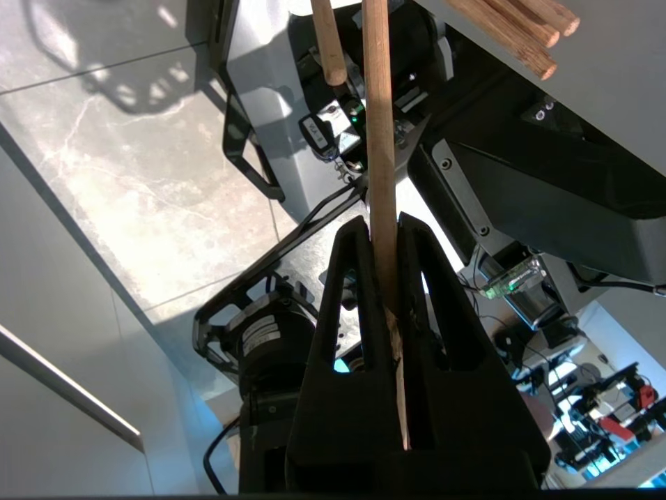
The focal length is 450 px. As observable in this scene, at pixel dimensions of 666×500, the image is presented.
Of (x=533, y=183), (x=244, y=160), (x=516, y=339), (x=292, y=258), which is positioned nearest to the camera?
(x=533, y=183)

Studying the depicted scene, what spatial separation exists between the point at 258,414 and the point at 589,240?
0.293 m

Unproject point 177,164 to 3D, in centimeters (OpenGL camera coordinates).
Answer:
(-32.6, 17.8, -96.0)

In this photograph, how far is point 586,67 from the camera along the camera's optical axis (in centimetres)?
17.9

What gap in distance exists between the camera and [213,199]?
1066mm

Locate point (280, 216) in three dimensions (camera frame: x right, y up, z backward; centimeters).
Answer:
(-14.2, 8.6, -120.5)

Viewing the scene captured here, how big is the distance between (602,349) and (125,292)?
2.919 meters

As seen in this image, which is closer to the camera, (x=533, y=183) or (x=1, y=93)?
(x=533, y=183)

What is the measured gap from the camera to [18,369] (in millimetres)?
452

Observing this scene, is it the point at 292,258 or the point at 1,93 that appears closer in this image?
the point at 292,258

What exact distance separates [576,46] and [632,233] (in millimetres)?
124

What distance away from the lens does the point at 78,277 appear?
781 millimetres

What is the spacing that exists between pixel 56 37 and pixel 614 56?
799 mm

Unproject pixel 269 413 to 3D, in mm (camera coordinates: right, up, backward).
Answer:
(-55, -139, -384)

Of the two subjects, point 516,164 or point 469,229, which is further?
point 469,229

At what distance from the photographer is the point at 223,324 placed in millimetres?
489

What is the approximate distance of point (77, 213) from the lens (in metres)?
0.939

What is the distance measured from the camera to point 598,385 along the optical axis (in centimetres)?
268.4

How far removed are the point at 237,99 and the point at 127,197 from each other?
0.460 metres

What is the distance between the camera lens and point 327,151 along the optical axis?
515 millimetres

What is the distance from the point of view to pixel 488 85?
45.0 cm

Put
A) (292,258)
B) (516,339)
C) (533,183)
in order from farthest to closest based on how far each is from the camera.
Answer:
(516,339)
(292,258)
(533,183)

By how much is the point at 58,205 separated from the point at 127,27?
14.76 inches
